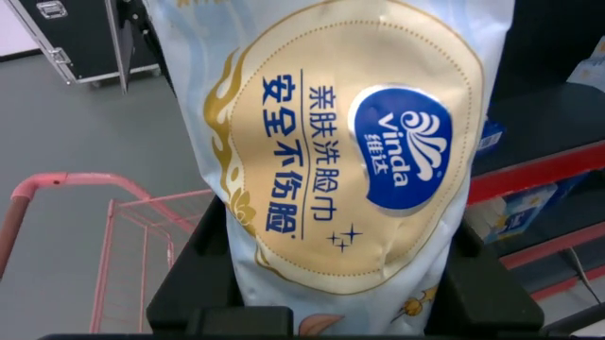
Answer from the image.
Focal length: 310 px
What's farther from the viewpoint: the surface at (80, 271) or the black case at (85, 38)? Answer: The black case at (85, 38).
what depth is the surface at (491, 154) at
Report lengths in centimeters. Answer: Roughly 47.6 cm.
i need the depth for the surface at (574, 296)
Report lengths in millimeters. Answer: Roughly 1129 mm.
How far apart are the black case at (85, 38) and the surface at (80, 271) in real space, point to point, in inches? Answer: Roughly 56.8 in.
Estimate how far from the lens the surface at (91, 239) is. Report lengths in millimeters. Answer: Roughly 1539 mm.
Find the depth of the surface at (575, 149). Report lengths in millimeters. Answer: Roughly 476 mm.
